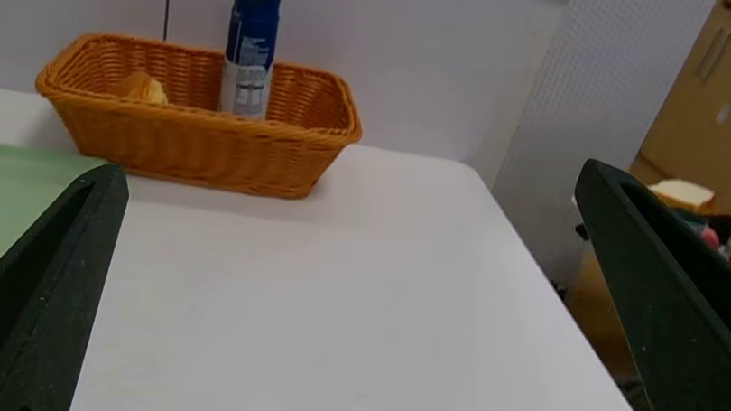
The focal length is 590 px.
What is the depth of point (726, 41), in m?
2.031
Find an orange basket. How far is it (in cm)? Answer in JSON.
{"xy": [198, 127], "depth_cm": 51.3}
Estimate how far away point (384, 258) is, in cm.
51.6
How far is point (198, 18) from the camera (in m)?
0.649
